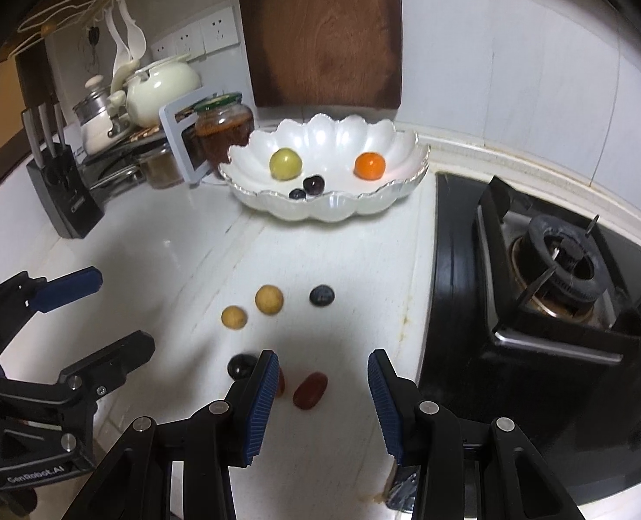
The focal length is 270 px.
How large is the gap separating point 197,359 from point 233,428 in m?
0.17

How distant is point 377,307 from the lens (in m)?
0.23

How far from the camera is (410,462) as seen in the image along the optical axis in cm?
5.7

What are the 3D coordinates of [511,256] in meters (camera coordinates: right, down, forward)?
(0.213, -0.009, 0.246)

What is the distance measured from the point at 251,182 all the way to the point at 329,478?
364 mm

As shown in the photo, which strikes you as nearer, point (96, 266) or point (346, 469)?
point (346, 469)

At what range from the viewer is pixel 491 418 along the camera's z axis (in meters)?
0.14

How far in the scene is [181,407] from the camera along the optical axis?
18.0 centimetres

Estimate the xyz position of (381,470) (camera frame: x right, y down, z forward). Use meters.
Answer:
(0.042, 0.142, 0.138)

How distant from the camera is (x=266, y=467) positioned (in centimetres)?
14.5

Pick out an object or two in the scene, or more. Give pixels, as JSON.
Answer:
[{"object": "white scalloped bowl", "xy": [406, 189]}, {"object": "knife block", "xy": [62, 189]}, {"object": "blueberry", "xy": [298, 195]}, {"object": "gas stove", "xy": [554, 290]}]

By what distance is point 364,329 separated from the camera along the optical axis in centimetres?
22.0

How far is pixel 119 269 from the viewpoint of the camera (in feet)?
1.03

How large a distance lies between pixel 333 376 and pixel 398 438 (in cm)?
13.5

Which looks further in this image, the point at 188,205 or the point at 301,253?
the point at 188,205

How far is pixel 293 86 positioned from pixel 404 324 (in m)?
0.42

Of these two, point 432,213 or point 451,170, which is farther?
point 451,170

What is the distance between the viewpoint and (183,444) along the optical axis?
0.184 ft
